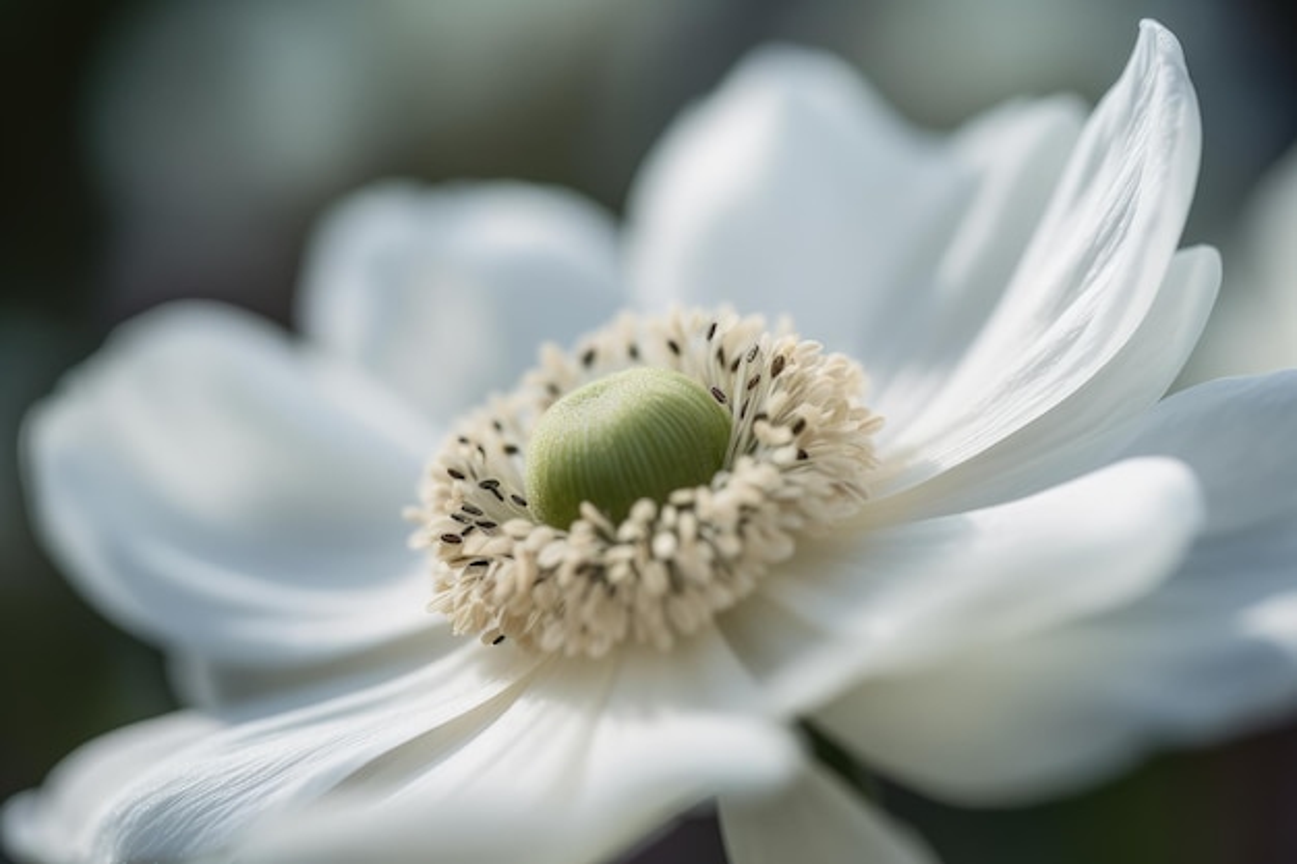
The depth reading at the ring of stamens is 5.0 in.
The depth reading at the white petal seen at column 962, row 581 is 4.2 in.
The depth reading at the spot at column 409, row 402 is 6.8 in.
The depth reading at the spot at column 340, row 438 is 6.5 in.
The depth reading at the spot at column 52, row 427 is 6.4 in.
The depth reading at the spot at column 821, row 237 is 6.4 in.
